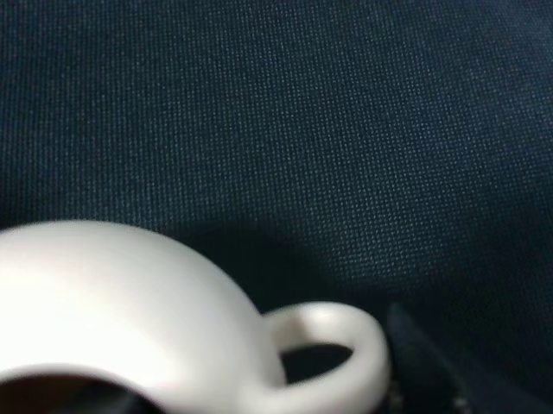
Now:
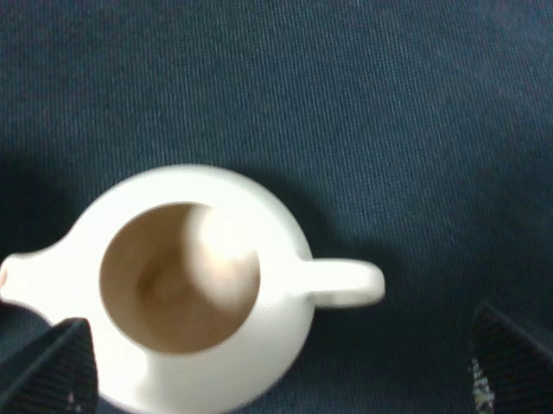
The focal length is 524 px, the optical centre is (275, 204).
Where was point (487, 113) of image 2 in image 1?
[534, 142]
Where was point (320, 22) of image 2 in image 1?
[335, 39]
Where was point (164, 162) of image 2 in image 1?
[150, 200]
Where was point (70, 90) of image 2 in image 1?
[42, 114]
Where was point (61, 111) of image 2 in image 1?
[30, 139]
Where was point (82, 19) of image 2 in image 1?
[61, 35]
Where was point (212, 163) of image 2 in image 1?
[208, 200]
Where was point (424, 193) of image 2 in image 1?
[463, 237]
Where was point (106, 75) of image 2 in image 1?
[86, 97]
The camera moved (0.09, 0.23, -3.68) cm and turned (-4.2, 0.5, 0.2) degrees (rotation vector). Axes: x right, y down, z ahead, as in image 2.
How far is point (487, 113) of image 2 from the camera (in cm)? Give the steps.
In image 1: (534, 142)
Lens distortion: small
Without the rotation = (534, 142) rotated by (4.2, -0.5, -0.2) degrees = (531, 102)
Parallax in x = 531 - 487 = 44 px
Pixels from centre = 531 - 275 = 256 px
Depth = (focal length × move right - pixels from centre × move ahead) / parallax = (524 × 0.09 - 256 × (-3.68)) / 44 = (47.16 - (-942.08)) / 44 = 989.24 / 44 = 22.5 cm
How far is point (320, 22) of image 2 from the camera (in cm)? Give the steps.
In image 1: (335, 39)
Lens distortion: small
Without the rotation = (335, 39) rotated by (4.2, -0.5, -0.2) degrees = (331, -4)
Parallax in y = -4 - 22 = -26 px
Pixels from centre = -4 - 204 = -208 px
Depth = (focal length × move down - pixels from centre × move ahead) / parallax = (524 × 0.23 - (-208) × (-3.68)) / (-26) = (120.52 - 765.44) / (-26) = -644.92 / (-26) = 24.8 cm
